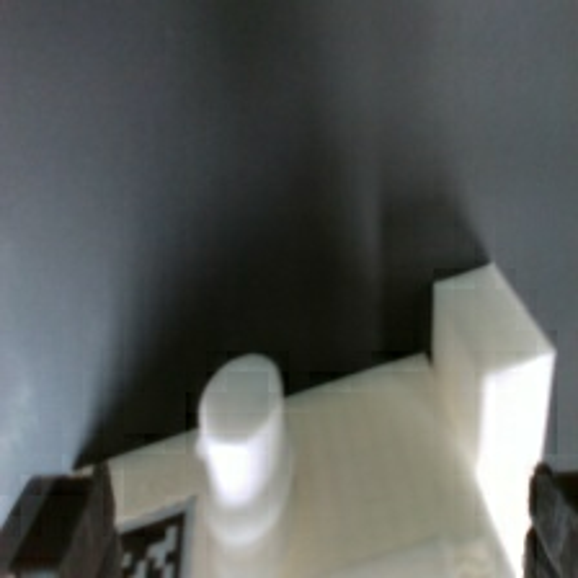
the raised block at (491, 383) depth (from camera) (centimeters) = 10.9
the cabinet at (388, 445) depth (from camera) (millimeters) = 120
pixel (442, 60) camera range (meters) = 0.115
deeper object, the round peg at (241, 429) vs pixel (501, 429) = pixel (501, 429)
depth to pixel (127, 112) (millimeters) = 106
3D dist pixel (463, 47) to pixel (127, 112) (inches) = 3.6
